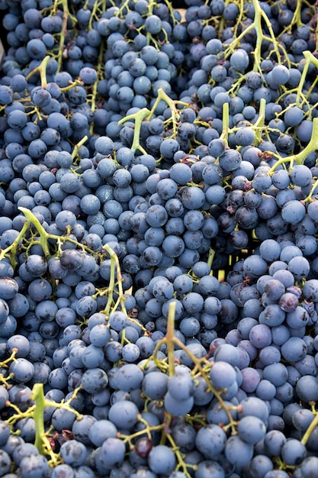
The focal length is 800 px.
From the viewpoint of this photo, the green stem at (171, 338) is 38.4 cm away.
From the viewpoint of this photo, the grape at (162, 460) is 37.8 cm away.
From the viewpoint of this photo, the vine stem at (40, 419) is 40.0 cm away.
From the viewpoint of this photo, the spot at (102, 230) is 50.5 cm away.
